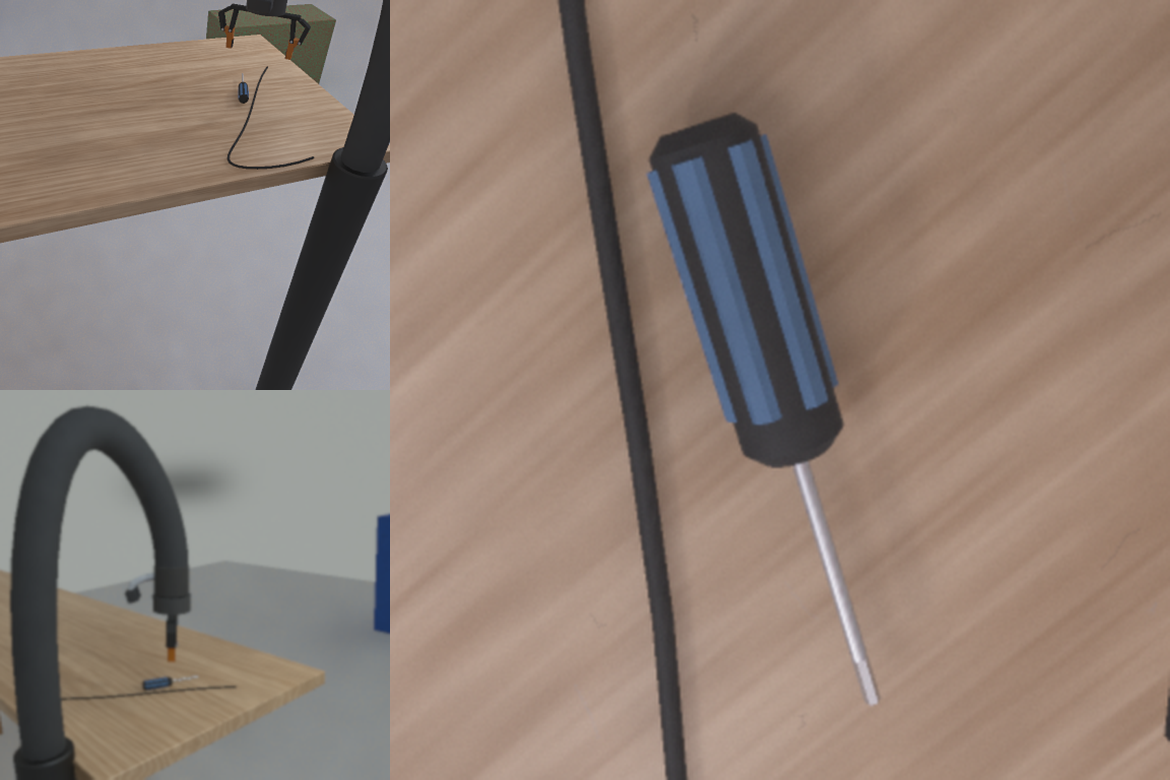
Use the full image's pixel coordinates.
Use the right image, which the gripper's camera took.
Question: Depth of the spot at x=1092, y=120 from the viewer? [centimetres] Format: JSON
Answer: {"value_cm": 18.5}

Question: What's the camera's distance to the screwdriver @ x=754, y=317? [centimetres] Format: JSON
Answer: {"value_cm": 16.7}

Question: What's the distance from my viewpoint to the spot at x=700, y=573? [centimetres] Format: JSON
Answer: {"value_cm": 19.9}

